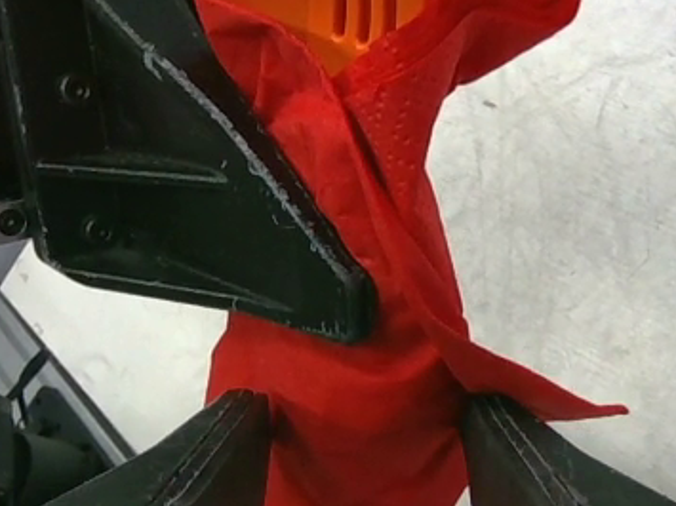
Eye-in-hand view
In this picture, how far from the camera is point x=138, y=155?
15.6 cm
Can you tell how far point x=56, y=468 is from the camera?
53.5 cm
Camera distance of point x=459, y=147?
50.1 cm
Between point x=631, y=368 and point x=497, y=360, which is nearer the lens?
Point x=497, y=360
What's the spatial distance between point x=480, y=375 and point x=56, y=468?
49.0 cm
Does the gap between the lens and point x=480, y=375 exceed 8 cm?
Yes
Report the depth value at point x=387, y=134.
11.4 cm
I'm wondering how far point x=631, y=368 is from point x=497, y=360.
29.6 cm
